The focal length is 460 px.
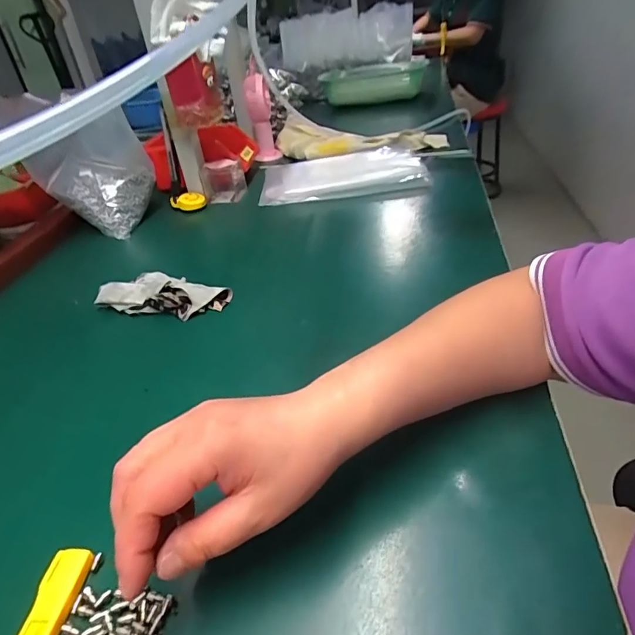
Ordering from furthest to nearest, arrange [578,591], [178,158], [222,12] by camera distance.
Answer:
[178,158] → [222,12] → [578,591]

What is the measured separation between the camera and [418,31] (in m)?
1.70

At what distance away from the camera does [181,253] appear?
28.18 inches

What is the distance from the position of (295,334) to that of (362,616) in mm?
588

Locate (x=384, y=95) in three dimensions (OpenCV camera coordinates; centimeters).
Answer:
(17.6, -58.1, 119.1)

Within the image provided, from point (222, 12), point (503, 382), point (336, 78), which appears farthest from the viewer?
point (336, 78)

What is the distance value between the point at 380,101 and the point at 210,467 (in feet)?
3.95

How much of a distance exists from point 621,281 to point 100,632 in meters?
0.34

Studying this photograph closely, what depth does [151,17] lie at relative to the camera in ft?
2.08

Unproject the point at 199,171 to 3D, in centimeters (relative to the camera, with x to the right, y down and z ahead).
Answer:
(-19.2, -23.7, 74.1)

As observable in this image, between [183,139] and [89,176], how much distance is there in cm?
14.9

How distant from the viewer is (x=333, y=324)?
791 mm

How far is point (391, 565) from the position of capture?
0.25 metres

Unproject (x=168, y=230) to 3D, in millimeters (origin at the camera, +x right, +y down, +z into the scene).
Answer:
(-239, -139, 733)

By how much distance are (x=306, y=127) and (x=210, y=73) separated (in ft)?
0.84

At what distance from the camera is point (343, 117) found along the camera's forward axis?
119.5 centimetres

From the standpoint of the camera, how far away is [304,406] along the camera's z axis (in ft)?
0.81

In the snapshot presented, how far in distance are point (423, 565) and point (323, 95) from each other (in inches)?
52.13

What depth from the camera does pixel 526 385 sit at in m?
0.33

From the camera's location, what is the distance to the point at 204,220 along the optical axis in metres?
0.71

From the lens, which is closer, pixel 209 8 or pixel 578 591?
pixel 578 591

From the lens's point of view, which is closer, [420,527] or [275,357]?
[420,527]
